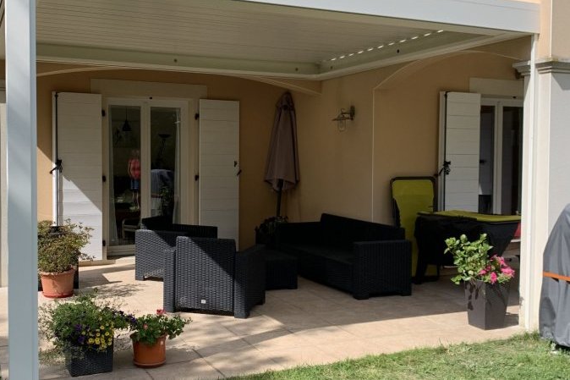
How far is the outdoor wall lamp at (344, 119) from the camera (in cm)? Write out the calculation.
Endpoints: (337, 124), (355, 107)
True span ≈ 30.9 cm
Span in the image = √((355 − 337)² + (124 − 107)²) = 25 px
Focal length ≈ 630 px
Depth = focal length × true span ÷ span in the image = 630 × 30.9 ÷ 25 = 778.7 cm
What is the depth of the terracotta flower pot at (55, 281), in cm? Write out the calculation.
Endpoints: (39, 274), (74, 274)
True span ≈ 35.5 cm
Span in the image = 74 − 39 = 35 px
Depth = focal length × true span ÷ span in the image = 630 × 35.5 ÷ 35 = 639.0 cm
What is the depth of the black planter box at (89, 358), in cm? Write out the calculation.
Endpoints: (65, 363), (113, 358)
True span ≈ 31.4 cm
Span in the image = √((113 − 65)² + (363 − 358)²) = 48 px
Depth = focal length × true span ÷ span in the image = 630 × 31.4 ÷ 48 = 412.1 cm
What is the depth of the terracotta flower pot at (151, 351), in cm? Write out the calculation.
Endpoints: (132, 351), (166, 351)
True span ≈ 22.5 cm
Span in the image = 166 − 132 = 34 px
Depth = focal length × true span ÷ span in the image = 630 × 22.5 ÷ 34 = 416.9 cm
